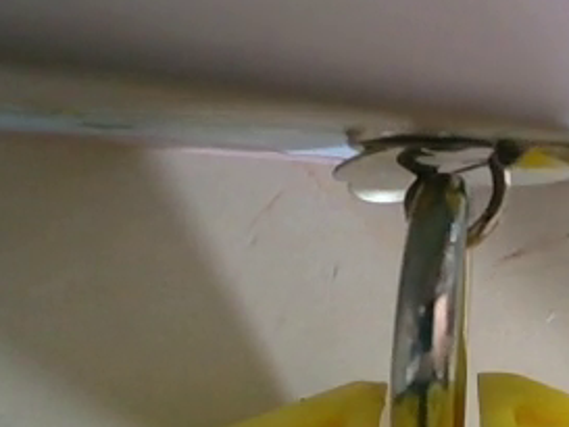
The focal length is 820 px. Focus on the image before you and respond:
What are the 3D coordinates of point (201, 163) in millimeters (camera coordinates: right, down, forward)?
(-10, -6, 105)

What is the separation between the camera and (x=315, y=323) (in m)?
0.11

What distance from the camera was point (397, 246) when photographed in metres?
0.12

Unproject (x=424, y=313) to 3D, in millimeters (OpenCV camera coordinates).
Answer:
(13, 9, 75)

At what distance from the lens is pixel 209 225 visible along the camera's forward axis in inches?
4.17

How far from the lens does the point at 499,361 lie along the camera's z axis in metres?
0.12

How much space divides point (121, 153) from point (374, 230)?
3.6cm

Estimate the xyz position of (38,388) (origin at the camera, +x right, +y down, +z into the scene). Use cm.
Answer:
(-2.7, 1.9, 9.9)

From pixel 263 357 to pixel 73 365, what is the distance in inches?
0.91

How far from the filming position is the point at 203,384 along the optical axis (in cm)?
10.6

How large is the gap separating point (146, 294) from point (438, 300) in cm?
4.1

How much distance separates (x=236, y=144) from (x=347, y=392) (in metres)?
0.03

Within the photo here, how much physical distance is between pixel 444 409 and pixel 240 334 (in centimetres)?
3.6

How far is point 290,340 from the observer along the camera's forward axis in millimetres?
111

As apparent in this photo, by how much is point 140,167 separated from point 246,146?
13 millimetres

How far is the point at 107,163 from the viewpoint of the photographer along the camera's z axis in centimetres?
10.0

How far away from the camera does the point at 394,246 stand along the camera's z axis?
0.384ft

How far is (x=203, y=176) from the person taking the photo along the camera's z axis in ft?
0.34
